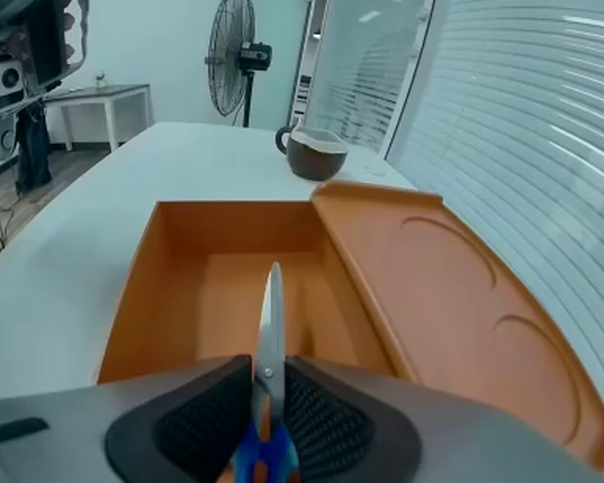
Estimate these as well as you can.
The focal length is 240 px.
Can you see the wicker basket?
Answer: Nope.
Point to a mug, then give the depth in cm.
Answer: (313, 153), 35.0 centimeters
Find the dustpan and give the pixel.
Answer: Not found.
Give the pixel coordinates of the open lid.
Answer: (449, 304)
